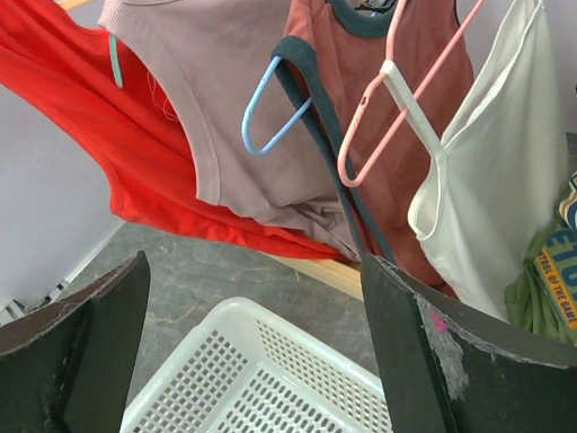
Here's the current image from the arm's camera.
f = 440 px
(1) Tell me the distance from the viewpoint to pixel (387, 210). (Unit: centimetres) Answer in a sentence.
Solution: The estimated depth of pixel (387, 210) from the camera is 38.2 centimetres.
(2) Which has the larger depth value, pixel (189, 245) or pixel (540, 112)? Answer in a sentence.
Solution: Between pixel (189, 245) and pixel (540, 112), the object deeper in the scene is pixel (189, 245).
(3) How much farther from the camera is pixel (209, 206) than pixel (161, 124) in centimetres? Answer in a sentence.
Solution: Along the optical axis, pixel (209, 206) lies beyond pixel (161, 124) by 6.7 centimetres.
